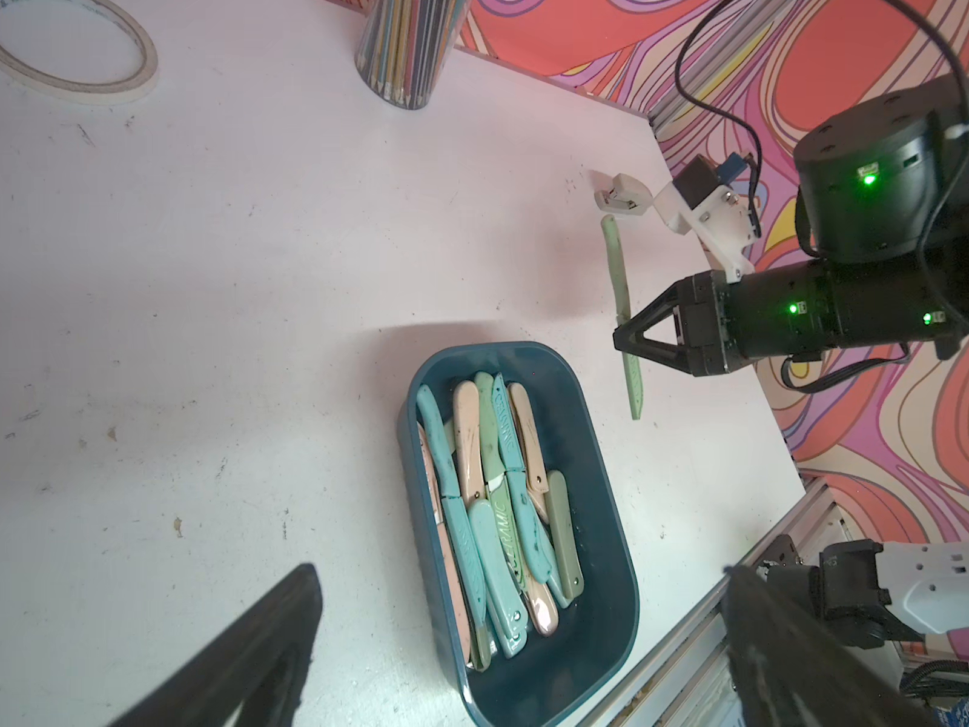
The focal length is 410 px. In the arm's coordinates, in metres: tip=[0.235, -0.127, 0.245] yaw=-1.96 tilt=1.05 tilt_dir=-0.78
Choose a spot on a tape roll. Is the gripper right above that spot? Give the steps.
Tape roll: pixel (101, 94)
Where the gripper would land: (323, 578)
Gap right in the picture ≈ -0.201 m
Gap up in the picture ≈ 0.280 m
Picture right, in the arm's axes = (cos(yaw), sin(yaw)) = (cos(-1.96), sin(-1.96)) = (-0.379, -0.925)
Picture up, in the arm's axes = (-sin(yaw), cos(yaw)) = (0.925, -0.379)
Move = gap right × picture right + gap up × picture up = -0.201 × (-0.379, -0.925) + 0.280 × (0.925, -0.379) = (0.335, 0.080) m
Target = tip + move = (0.235, -0.127) + (0.335, 0.080) = (0.570, -0.047) m
Distance to move = √(0.335² + 0.080²) = 0.344 m
Lined up (within 0.02 m)? 0.344 ≥ 0.02, so no
